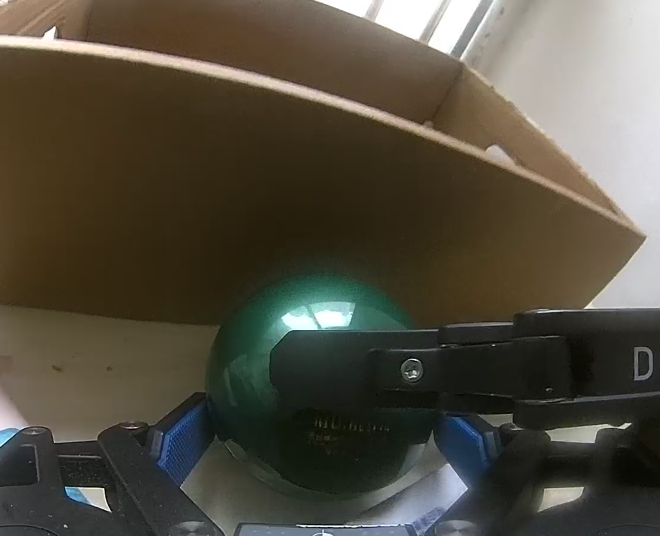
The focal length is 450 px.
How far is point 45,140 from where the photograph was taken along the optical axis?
4.91 inches

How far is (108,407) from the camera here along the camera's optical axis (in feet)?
0.545

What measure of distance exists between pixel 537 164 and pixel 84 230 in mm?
319

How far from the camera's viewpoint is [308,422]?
120mm

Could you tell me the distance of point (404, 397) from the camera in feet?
0.309

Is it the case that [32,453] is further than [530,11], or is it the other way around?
[530,11]

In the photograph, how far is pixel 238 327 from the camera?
0.134 meters

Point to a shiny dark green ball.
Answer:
(264, 359)

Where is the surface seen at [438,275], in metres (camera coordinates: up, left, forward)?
(-0.003, -0.055, 0.224)

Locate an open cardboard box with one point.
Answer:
[181, 191]

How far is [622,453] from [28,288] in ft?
0.734

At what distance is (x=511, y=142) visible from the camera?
0.363 metres

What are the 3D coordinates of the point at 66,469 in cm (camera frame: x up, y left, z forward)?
(-4.4, 6.0, 8.2)

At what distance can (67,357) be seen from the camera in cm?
17.2

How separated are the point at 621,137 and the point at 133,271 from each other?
2.458 ft

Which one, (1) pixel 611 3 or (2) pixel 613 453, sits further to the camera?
(1) pixel 611 3

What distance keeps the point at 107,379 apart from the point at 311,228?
0.110 m

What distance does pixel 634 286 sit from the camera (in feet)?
2.001

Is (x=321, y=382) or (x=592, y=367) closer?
(x=592, y=367)
